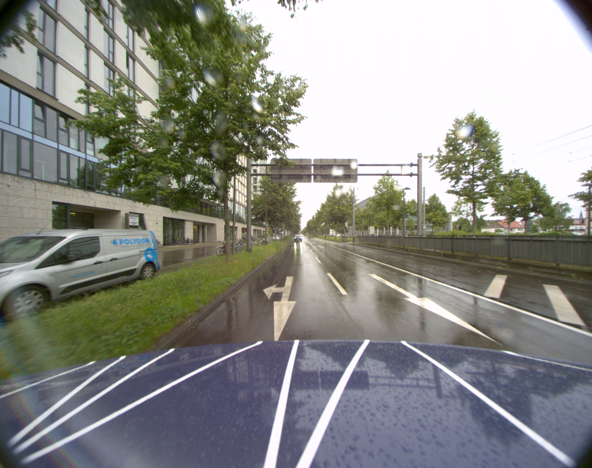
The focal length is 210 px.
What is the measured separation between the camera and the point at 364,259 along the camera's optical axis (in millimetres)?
13142

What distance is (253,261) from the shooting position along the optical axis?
34.2 feet

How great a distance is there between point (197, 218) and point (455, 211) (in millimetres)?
47580

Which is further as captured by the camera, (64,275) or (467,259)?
(467,259)

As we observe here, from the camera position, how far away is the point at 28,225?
493 inches

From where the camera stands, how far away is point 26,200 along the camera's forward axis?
12451mm

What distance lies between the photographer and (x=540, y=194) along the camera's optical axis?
2685 centimetres

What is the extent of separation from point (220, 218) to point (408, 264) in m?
37.1

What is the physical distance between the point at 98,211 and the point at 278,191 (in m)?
18.6

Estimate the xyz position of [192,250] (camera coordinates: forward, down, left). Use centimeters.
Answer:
(2112, 145, 1062)

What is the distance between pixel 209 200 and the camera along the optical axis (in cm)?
1069

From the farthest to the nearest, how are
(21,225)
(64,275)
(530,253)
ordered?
(21,225) → (530,253) → (64,275)

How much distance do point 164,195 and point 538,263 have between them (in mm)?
13031

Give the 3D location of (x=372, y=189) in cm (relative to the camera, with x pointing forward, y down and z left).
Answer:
(1985, -448, -720)

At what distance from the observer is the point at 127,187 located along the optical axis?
861 cm

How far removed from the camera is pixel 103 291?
5476 mm

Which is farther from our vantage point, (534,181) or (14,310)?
(534,181)

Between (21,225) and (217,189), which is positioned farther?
(21,225)

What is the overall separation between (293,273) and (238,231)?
48.7 meters

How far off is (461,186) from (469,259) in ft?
13.5

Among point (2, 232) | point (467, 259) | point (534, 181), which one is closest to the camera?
point (467, 259)

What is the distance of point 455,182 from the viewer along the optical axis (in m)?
10.7

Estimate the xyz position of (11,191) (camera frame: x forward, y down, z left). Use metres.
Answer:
(11.82, -2.54, 16.23)
